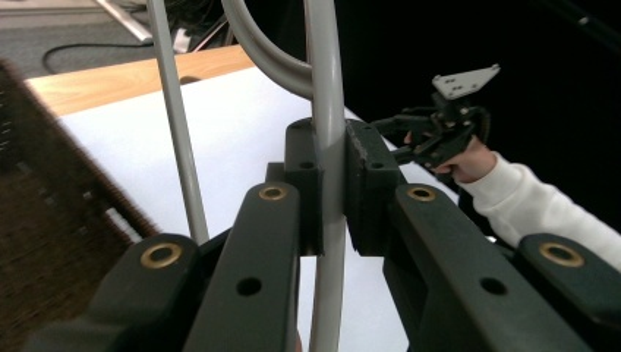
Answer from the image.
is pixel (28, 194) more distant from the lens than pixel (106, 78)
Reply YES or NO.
NO.
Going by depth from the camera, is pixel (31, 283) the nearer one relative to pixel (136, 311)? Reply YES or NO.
NO.
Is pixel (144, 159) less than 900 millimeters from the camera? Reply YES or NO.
YES.
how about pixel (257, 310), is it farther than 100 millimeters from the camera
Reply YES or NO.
NO.
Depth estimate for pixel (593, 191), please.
1110 millimeters.
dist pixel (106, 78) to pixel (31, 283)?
338 millimeters.
